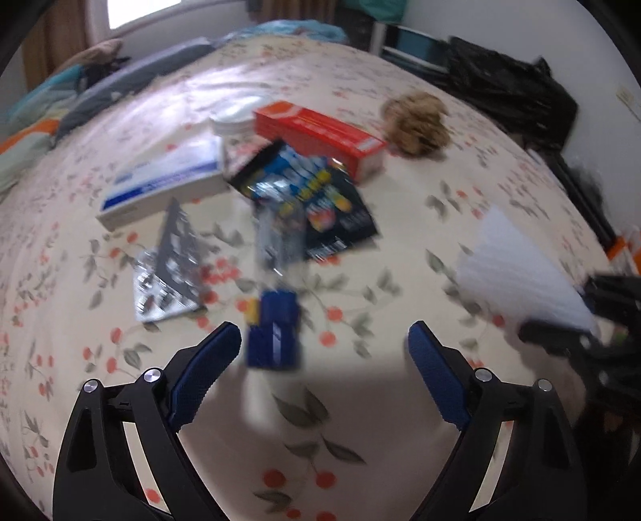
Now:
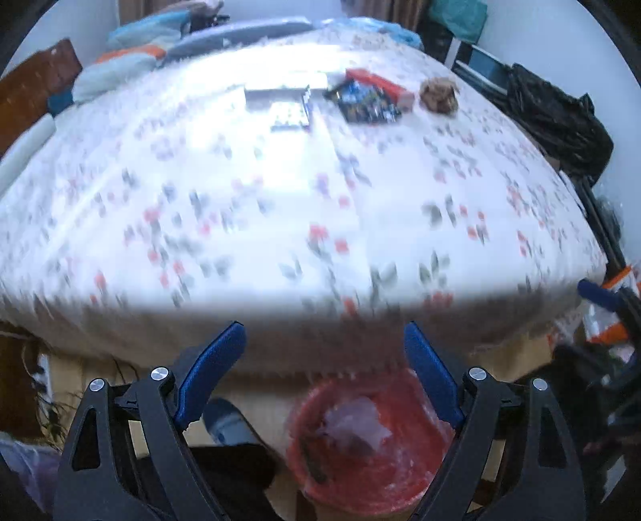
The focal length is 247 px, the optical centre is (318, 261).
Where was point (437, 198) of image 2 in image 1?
hidden
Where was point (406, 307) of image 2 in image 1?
out of view
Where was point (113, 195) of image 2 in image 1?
out of view
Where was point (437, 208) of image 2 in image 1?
hidden
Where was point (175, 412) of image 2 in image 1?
on the gripper
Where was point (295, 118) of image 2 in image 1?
hidden
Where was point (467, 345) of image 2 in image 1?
hidden
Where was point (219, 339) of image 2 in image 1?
on the gripper
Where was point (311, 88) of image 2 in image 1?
[196, 181]
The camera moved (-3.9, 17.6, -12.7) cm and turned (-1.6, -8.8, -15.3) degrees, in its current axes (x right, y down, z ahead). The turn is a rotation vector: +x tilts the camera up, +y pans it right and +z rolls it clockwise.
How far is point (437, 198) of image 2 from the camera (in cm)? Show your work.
In image 1: hidden, so can't triangulate
Estimated depth ≈ 21.6 cm
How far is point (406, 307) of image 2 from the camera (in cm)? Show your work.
In image 1: out of view, so can't triangulate
Estimated depth ≈ 17.5 cm
